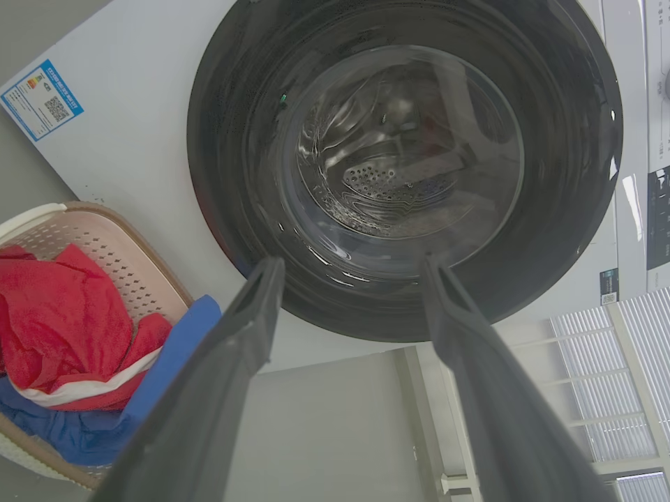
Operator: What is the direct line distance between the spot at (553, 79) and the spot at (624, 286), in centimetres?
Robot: 33.4
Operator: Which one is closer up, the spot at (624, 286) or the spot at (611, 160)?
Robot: spot at (611, 160)
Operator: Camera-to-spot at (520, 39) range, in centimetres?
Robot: 29.7
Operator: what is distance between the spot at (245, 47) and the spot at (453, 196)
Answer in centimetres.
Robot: 29.7
